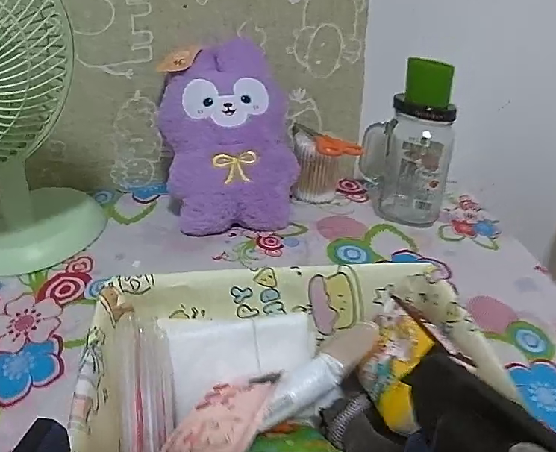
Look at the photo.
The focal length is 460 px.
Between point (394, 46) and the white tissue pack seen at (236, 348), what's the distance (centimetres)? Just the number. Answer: 48.2
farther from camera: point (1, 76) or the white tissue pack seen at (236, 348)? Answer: point (1, 76)
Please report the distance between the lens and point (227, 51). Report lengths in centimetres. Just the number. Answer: 50.8
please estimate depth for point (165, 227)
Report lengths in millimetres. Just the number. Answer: 496
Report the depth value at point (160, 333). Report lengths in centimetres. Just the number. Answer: 23.5
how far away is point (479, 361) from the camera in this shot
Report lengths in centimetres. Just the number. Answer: 20.7
